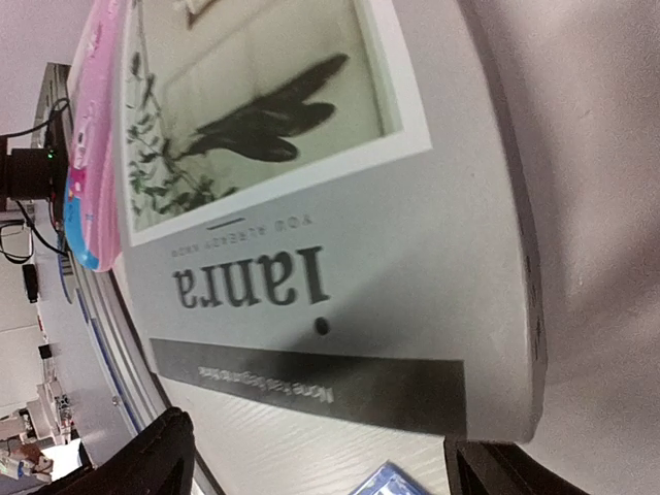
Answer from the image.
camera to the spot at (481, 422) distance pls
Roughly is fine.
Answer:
6 cm.
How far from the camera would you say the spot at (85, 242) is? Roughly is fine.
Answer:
20 cm.
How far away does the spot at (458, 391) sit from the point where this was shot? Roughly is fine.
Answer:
6 cm.
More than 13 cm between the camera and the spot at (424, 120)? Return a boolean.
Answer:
False
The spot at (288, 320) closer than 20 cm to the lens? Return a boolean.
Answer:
True
